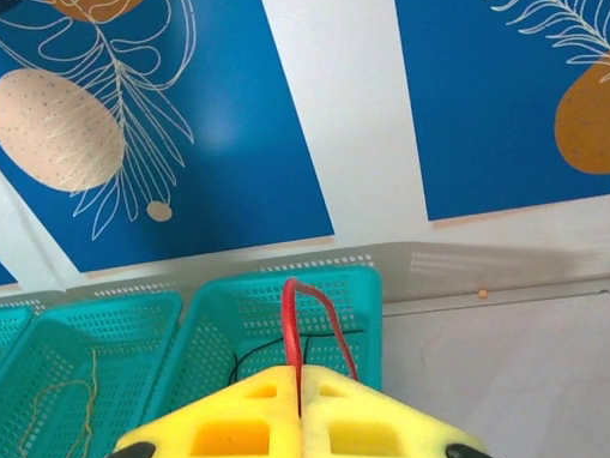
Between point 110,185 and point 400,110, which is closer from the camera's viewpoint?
point 400,110

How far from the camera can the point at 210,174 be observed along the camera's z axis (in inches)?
23.45

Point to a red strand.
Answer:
(294,319)

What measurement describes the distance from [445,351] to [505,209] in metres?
0.196

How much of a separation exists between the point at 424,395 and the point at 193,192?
385 millimetres

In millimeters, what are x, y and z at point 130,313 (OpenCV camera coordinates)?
(-261, 126, 695)

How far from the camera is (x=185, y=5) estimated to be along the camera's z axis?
0.463 m

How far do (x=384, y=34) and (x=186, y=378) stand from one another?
459 millimetres

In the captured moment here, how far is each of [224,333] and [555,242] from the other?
0.465 m

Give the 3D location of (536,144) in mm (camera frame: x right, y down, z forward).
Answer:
(259, -95, 529)

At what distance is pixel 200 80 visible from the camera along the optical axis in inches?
20.23

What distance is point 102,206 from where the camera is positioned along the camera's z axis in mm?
647

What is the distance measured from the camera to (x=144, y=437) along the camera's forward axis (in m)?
0.067

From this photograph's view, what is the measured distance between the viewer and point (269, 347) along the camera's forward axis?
2.241ft

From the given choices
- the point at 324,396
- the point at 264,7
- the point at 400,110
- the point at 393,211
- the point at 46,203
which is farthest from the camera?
the point at 46,203

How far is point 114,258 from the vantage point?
28.05 inches

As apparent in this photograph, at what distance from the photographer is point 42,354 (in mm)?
703

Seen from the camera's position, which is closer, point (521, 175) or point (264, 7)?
point (264, 7)
